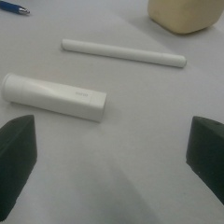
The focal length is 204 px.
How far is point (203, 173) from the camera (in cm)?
8.9
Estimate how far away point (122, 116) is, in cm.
18.6
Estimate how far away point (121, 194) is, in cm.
14.0
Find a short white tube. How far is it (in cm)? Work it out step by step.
Location: (54, 96)
Edge pixels: (2, 87), (104, 107)
Apparent span = sqrt((104 - 2)^2 + (107 - 87)^2) = 104 px
Actual span: about 8.9 cm
Distance from the camera = focal length * actual span / apparent span = 204 * 8.9 / 104 = 17.5 cm
